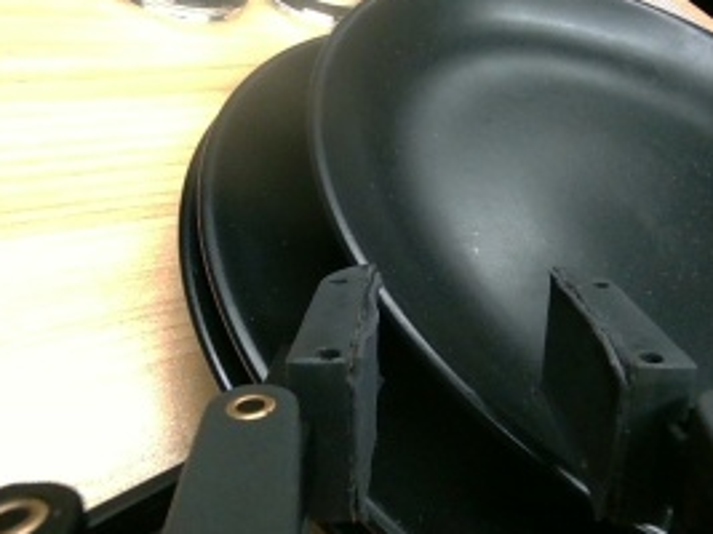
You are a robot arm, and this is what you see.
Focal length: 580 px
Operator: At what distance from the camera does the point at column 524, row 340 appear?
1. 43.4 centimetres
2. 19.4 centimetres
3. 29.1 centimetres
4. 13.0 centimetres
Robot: 4
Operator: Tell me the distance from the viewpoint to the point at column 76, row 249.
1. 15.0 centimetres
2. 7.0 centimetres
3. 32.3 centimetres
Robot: 1
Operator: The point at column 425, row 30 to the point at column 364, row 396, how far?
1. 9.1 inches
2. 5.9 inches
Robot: 2
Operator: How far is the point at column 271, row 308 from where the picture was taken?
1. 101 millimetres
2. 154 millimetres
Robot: 1
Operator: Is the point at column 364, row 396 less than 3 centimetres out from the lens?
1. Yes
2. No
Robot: 2
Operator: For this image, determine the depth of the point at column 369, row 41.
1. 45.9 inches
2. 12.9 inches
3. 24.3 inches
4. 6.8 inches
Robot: 4
